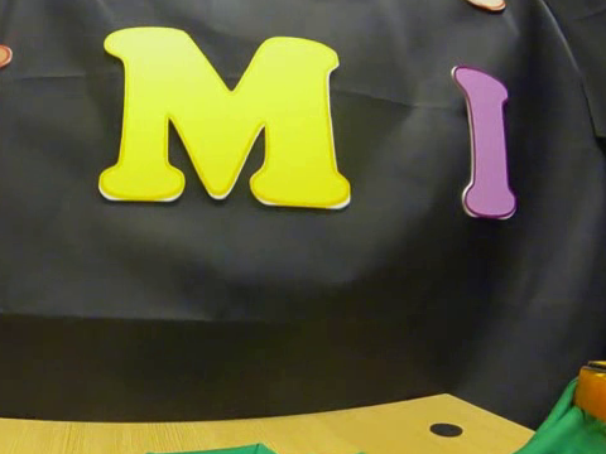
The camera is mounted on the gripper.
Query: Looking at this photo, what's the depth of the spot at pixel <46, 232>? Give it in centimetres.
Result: The camera is 35.7 cm from the spot at pixel <46, 232>.
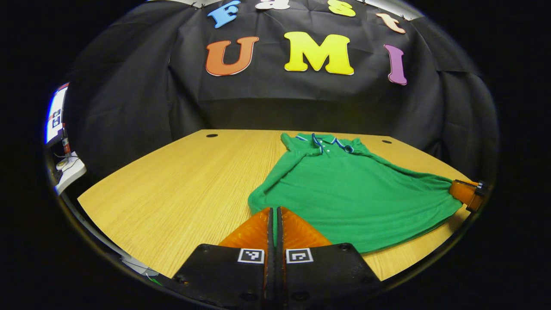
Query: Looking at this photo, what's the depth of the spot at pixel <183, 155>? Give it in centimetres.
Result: The camera is 33.6 cm from the spot at pixel <183, 155>.
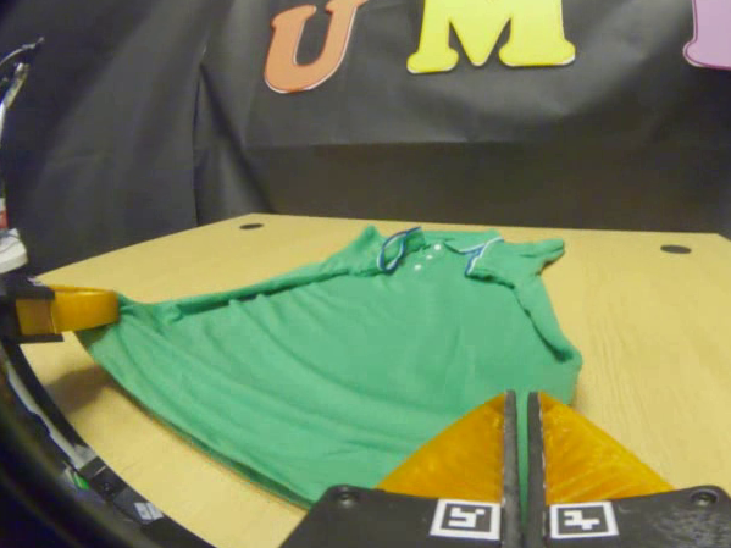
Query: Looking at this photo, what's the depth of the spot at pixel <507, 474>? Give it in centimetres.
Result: The camera is 8.7 cm from the spot at pixel <507, 474>.
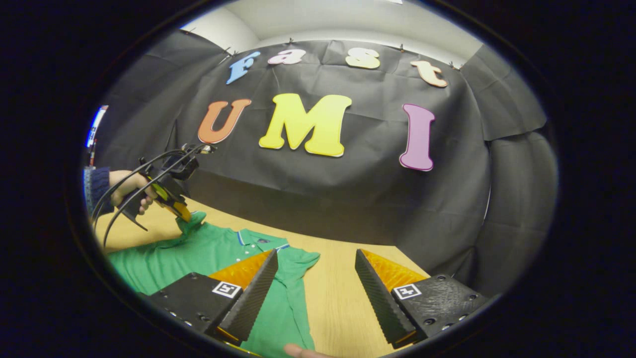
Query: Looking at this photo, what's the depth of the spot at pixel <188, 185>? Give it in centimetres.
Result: The camera is 64.7 cm from the spot at pixel <188, 185>.
